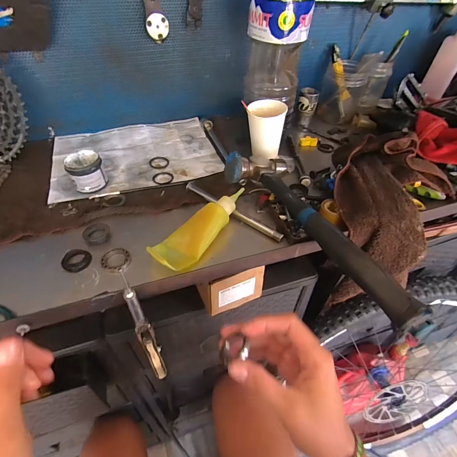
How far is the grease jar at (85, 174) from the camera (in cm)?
46.7
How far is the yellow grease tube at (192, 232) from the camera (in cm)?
40.0
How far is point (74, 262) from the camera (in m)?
0.368
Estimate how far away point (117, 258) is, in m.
0.367
